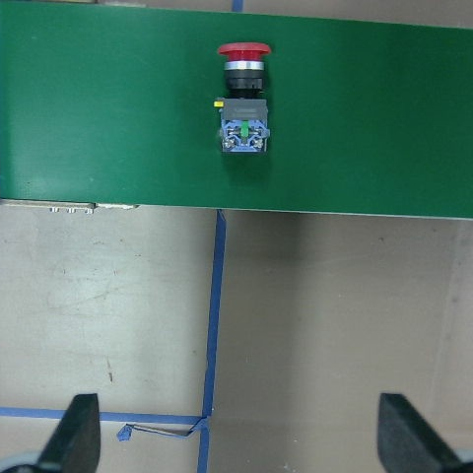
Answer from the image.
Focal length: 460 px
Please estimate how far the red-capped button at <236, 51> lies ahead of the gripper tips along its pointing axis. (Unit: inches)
8.2 inches
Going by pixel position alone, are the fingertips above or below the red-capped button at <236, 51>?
below
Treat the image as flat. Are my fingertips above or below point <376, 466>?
above
